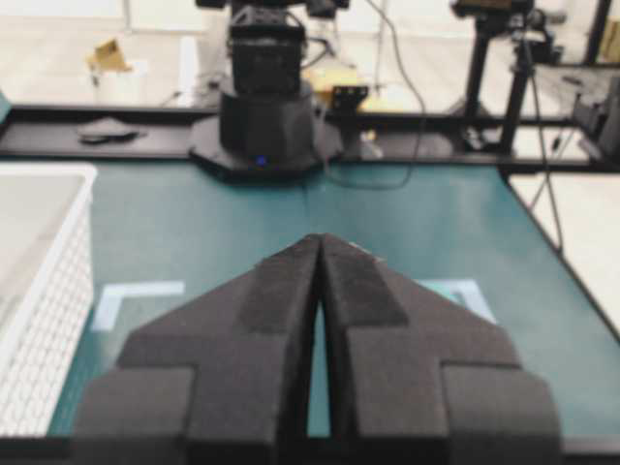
1. Compute the depth difference, the surface at column 352, row 28 minus the surface at column 400, row 179.
Options: 484 cm | 329 cm | 224 cm | 152 cm
329 cm
2. Compute the depth difference, the surface at column 73, row 142 minus the surface at column 409, row 218.
Options: 14 cm | 19 cm | 10 cm | 7 cm
14 cm
3. Compute the depth difference, the surface at column 130, row 74 minus the surface at column 358, row 256.
Options: 103 cm | 222 cm | 48 cm
222 cm
4. i need the depth for the surface at column 118, row 232
Options: 571 cm | 65 cm | 277 cm | 134 cm
65 cm
5. Please compute the straight-line distance between the surface at column 73, row 142 and the surface at column 130, row 74.
Options: 37 cm | 336 cm | 78 cm | 162 cm
162 cm
6. Based on this photo, what's the distance between the surface at column 400, row 179 and the surface at column 358, row 256?
Options: 339 cm | 67 cm | 115 cm | 198 cm
67 cm
